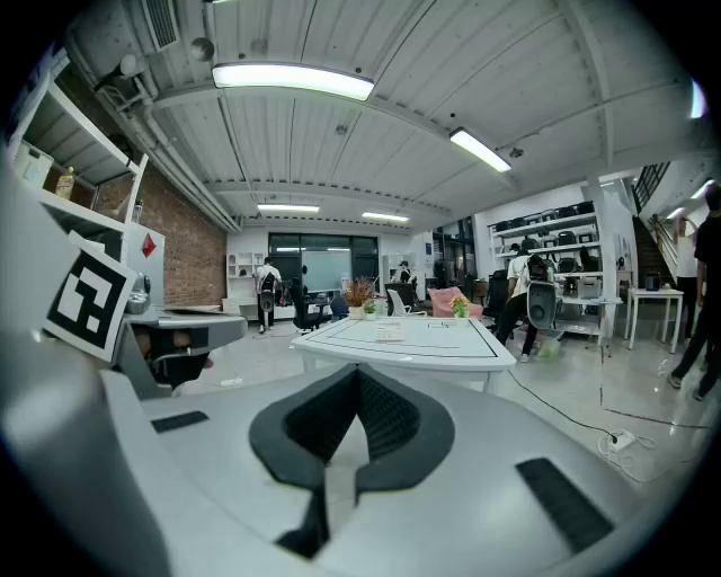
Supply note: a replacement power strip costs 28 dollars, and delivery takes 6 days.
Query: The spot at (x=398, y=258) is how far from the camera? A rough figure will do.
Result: 4.9m.
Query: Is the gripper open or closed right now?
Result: The gripper looks open, with a gap between its dark fingers.
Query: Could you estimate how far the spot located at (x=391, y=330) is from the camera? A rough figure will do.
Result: 0.8m.
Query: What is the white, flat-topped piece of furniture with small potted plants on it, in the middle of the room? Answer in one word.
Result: Table
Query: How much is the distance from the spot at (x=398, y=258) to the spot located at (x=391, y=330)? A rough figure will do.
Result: 4.4m.
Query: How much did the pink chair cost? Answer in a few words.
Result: The photo can't tell that.
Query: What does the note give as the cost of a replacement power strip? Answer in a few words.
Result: 28 dollars
